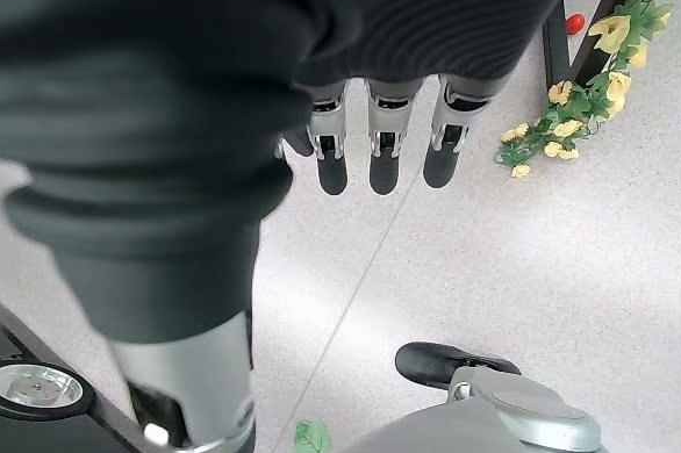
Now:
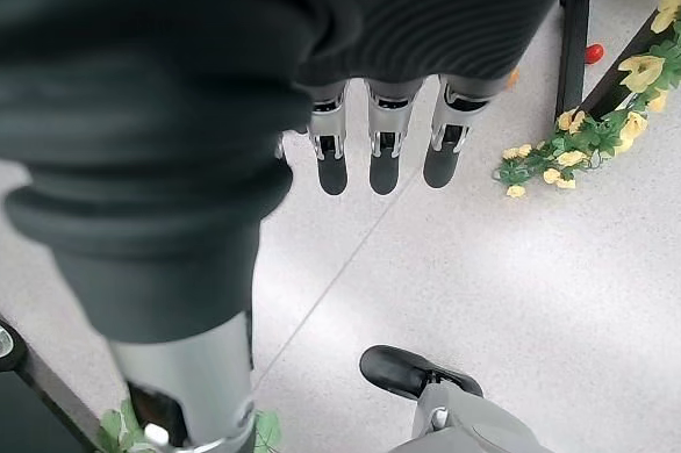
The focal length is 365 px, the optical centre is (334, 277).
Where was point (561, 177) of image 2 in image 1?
[563, 148]
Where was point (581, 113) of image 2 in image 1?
[568, 83]
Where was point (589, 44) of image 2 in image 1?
[568, 16]
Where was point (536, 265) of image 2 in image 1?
[554, 239]
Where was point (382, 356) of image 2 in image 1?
[416, 352]
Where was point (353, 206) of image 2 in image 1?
[365, 213]
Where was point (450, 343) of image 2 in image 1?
[480, 329]
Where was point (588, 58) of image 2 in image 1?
[570, 29]
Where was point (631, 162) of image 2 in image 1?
[634, 120]
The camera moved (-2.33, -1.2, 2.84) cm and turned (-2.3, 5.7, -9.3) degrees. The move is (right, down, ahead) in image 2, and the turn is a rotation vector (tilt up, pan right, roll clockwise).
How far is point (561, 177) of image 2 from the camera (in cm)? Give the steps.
Match in image 1: (563, 148)
Lens distortion: small
Corrected for the turn = (563, 148) rotated by (2.3, -5.7, 9.3) degrees = (536, 174)
Parallax in x = 536 - 561 = -25 px
Pixels from centre = 536 - 334 = 202 px
Depth = (focal length × move right - pixels from centre × move ahead) / parallax = (365 × (-2.33) - 202 × 2.84) / (-25) = (-850.45 - 573.68) / (-25) = -1424.13 / (-25) = 57.0 cm
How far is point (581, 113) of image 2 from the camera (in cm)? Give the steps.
Match in image 1: (568, 83)
Lens distortion: small
Corrected for the turn = (568, 83) rotated by (2.3, -5.7, 9.3) degrees = (551, 113)
Parallax in x = 551 - 581 = -30 px
Pixels from centre = 551 - 334 = 217 px
Depth = (focal length × move right - pixels from centre × move ahead) / parallax = (365 × (-2.33) - 217 × 2.84) / (-30) = (-850.45 - 616.28) / (-30) = -1466.73 / (-30) = 48.9 cm
